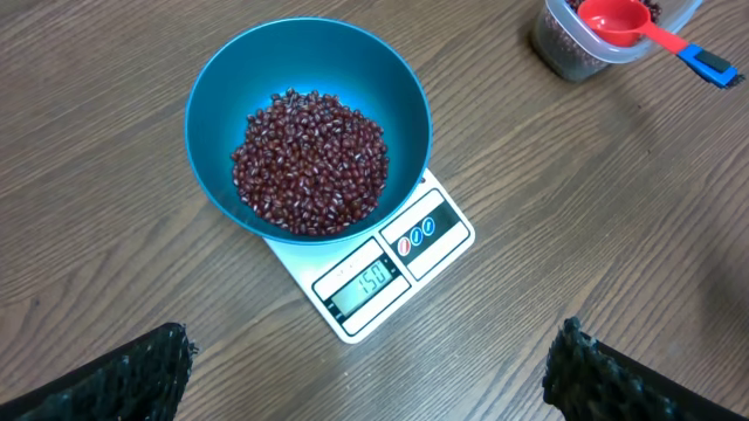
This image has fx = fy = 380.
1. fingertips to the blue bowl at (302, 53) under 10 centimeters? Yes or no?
no
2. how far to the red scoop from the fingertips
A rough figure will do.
approximately 44 centimeters
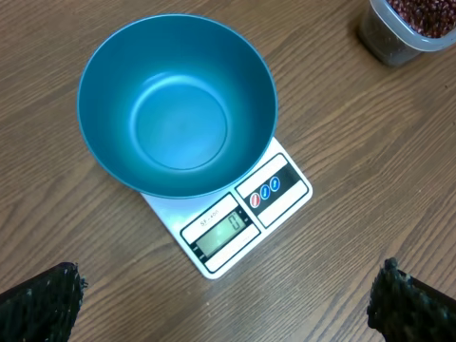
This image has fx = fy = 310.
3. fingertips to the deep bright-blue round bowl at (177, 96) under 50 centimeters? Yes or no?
yes
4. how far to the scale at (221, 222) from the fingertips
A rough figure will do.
approximately 23 centimeters
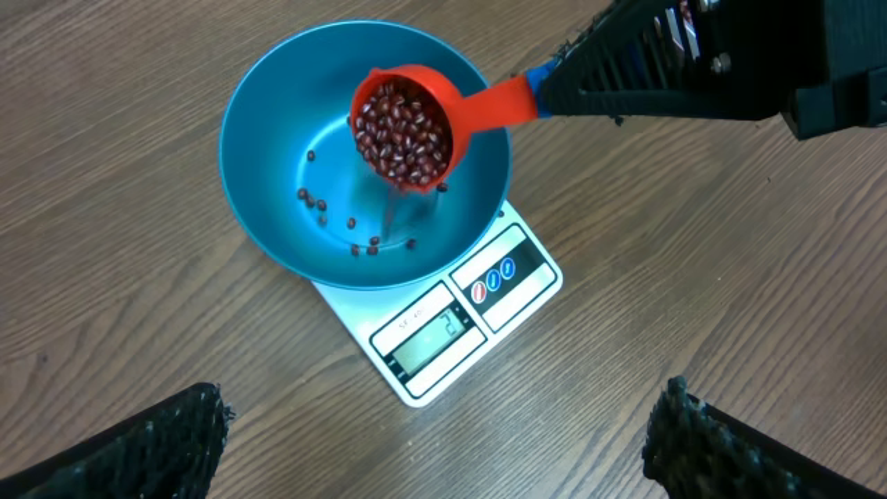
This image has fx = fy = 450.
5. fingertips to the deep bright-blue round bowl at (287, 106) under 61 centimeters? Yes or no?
yes
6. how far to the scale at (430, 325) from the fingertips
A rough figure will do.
approximately 23 centimeters
